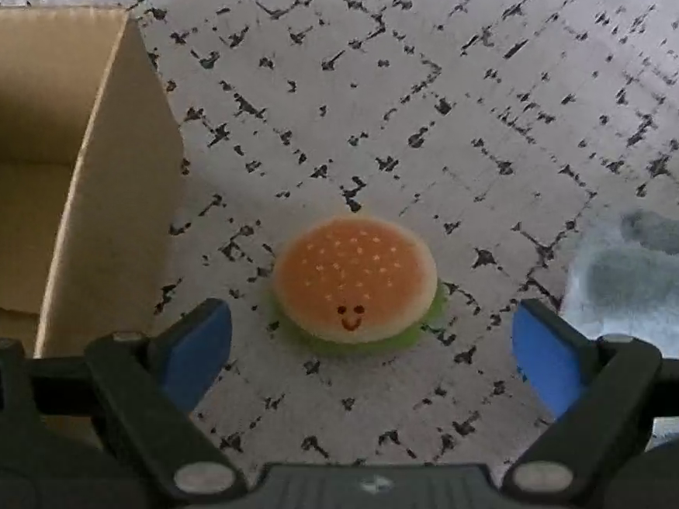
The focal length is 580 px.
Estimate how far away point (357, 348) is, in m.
0.192
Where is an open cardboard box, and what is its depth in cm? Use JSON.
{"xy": [102, 150], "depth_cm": 14.2}
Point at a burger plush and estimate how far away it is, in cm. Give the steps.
Location: (355, 288)
Endpoints: (281, 310), (429, 251)
Size in pixels = sqrt((429 - 281)^2 + (310 - 251)^2) = 159 px
Real size: about 5.6 cm
Depth = focal length * real size / size in pixels = 580 * 5.6 / 159 = 20.4 cm
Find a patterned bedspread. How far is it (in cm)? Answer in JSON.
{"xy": [459, 3], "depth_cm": 31.0}
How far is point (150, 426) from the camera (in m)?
0.069
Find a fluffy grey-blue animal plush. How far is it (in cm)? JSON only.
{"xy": [668, 282], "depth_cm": 16.3}
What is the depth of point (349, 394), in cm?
20.3
